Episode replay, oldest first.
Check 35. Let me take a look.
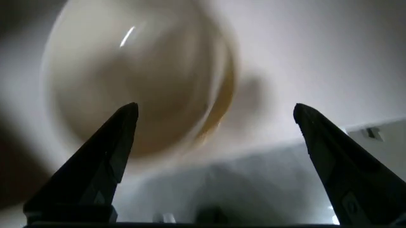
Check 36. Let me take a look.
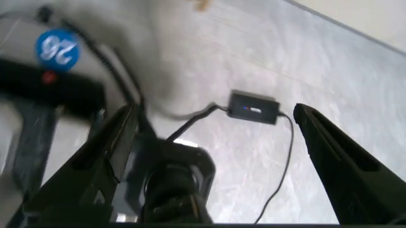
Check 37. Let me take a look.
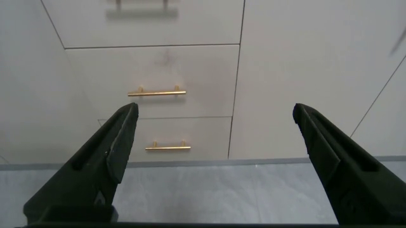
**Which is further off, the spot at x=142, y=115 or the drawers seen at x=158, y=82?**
The spot at x=142, y=115.

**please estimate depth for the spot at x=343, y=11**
Around 464 millimetres.

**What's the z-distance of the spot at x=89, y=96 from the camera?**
Around 611 millimetres.

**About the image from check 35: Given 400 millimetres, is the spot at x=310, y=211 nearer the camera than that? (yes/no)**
No.

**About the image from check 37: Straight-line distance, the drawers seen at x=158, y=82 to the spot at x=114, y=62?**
Around 125 millimetres.

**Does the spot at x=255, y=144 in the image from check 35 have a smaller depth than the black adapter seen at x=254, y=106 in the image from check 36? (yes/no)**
Yes.

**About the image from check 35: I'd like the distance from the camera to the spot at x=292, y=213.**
Around 556 millimetres.

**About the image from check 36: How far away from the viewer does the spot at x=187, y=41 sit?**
Around 786 millimetres.

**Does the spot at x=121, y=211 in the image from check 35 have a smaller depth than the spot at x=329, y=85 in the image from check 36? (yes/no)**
Yes.

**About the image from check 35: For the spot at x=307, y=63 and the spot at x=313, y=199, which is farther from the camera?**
The spot at x=313, y=199.

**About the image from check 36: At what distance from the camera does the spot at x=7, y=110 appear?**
Around 490 millimetres.

